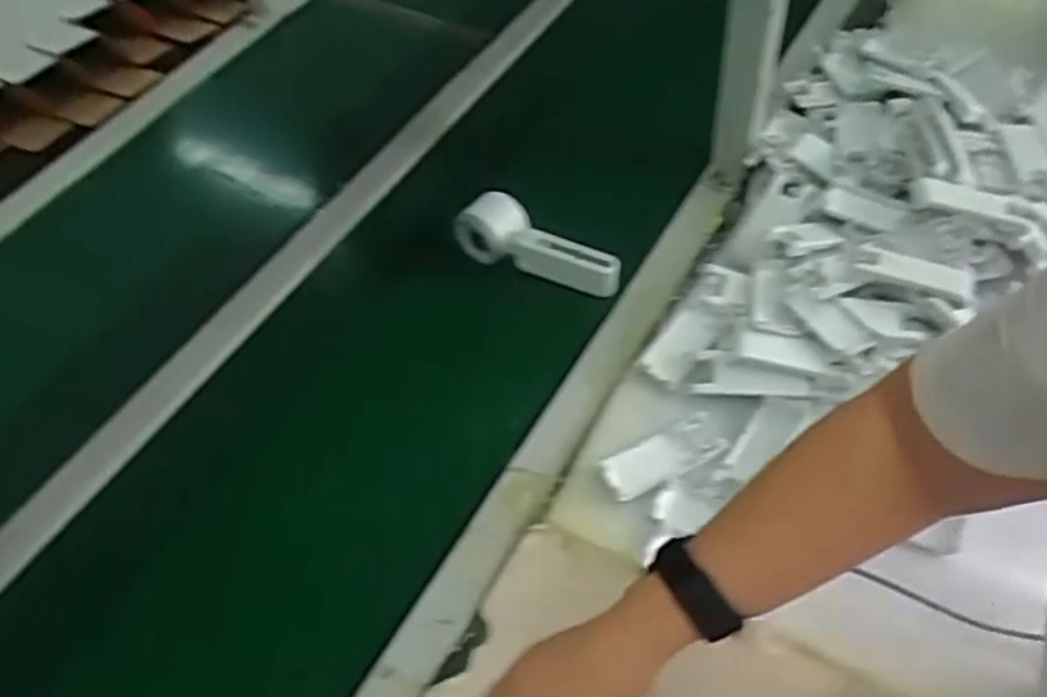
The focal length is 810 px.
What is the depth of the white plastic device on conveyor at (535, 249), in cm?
81.7
